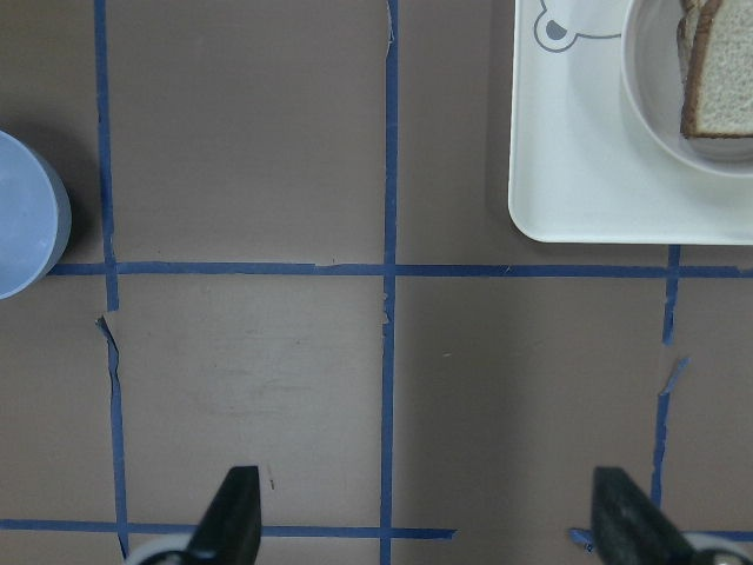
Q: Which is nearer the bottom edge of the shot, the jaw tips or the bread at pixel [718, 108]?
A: the jaw tips
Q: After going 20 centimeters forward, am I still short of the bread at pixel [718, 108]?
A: yes
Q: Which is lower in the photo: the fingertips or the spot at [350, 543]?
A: the spot at [350, 543]
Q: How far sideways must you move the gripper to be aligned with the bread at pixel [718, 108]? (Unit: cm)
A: 24.4 centimeters to the right
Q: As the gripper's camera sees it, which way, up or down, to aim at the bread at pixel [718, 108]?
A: up
